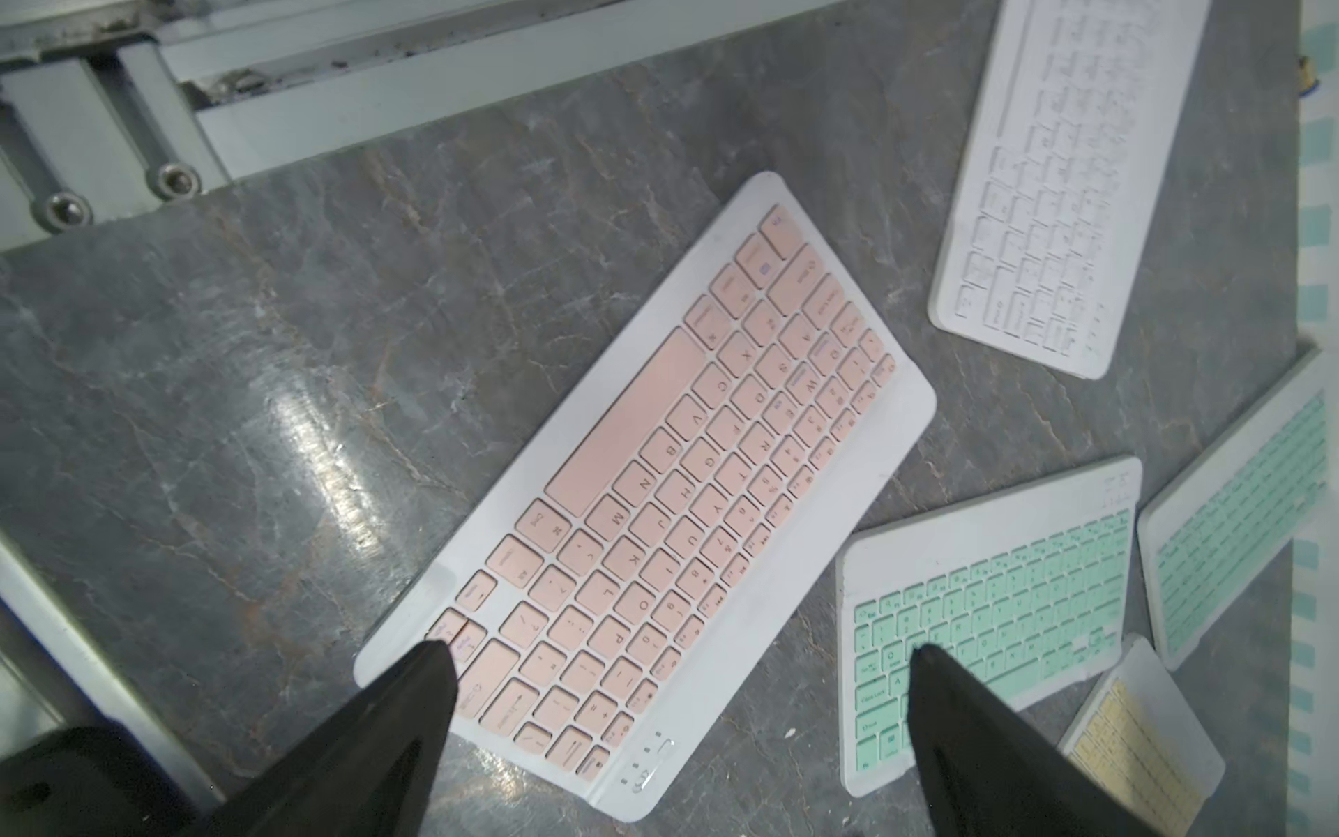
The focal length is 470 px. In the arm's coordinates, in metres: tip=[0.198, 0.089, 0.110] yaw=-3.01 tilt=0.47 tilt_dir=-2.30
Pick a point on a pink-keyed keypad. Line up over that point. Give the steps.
Pink-keyed keypad: at (657, 515)
Spot straight below the gripper: (585, 500)
Error right in the picture: about 0.031 m
Error up in the picture: about -0.010 m
Picture right, in the arm's axes = (cos(yaw), sin(yaw)) = (cos(-3.01), sin(-3.01)) = (-0.991, -0.131)
Picture up, in the arm's axes = (-sin(yaw), cos(yaw)) = (0.131, -0.991)
Move = error right * picture right + error up * picture up = 0.031 * (-0.991, -0.131) + (-0.010) * (0.131, -0.991) = (-0.032, 0.006) m
Goal = tip + move = (0.198, 0.089) + (-0.032, 0.006) = (0.166, 0.095) m
Distance to move = sqrt((-0.032)^2 + 0.006^2) = 0.033 m
Lined up to begin with (within 0.02 m)? 0.033 >= 0.02, so no
